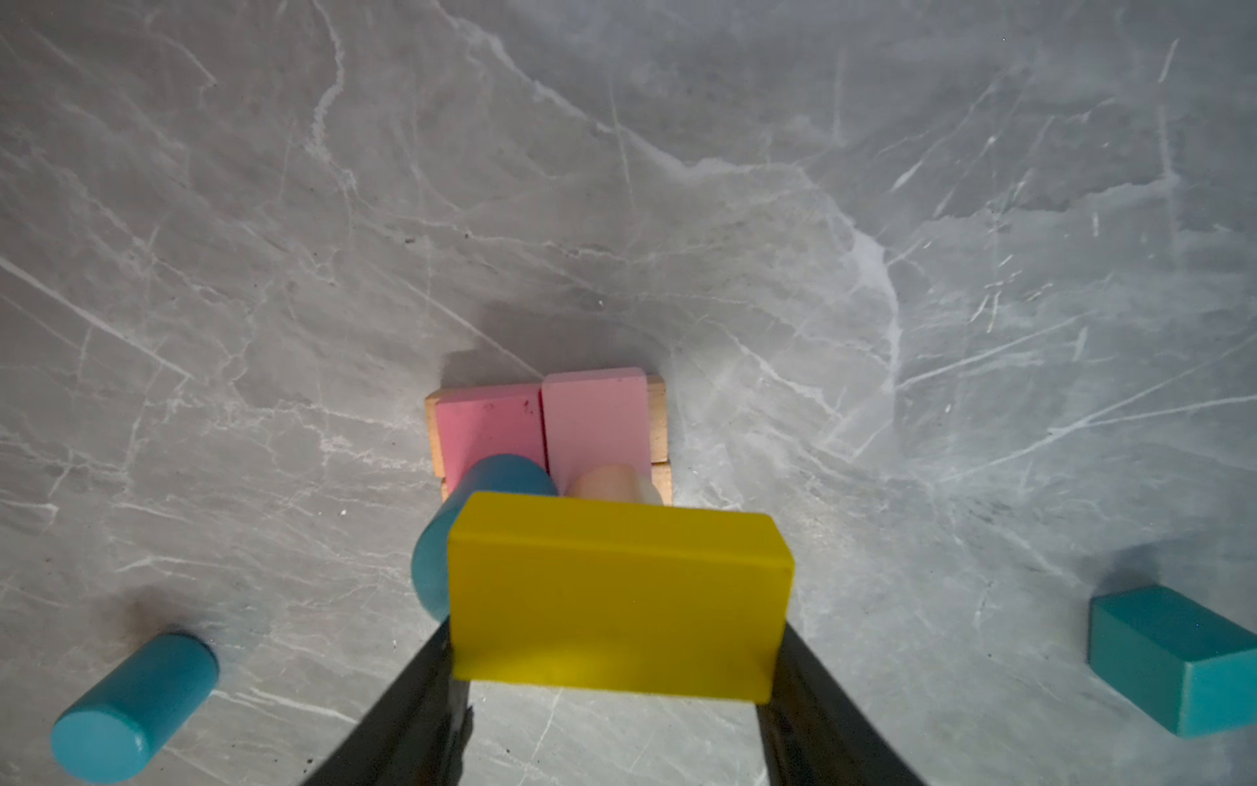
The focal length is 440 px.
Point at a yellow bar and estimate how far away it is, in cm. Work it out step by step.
Location: (609, 596)
Opposite edges: (450, 583), (786, 610)
Span in the image = sqrt((786 - 450)^2 + (610 - 583)^2) = 337 px
Physical span: about 6.0 cm
Depth = focal length * physical span / span in the image = 440 * 6.0 / 337 = 7.8 cm
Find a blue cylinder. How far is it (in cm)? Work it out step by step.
Location: (115, 727)
Opposite edges: (104, 676), (168, 740)
Span in the image = sqrt((168 - 104)^2 + (740 - 676)^2) = 91 px
Physical span: about 2.9 cm
Depth = focal length * physical span / span in the image = 440 * 2.9 / 91 = 14.0 cm
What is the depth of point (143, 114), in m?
0.132
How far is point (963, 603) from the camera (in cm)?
17.3
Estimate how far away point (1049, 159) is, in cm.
14.2
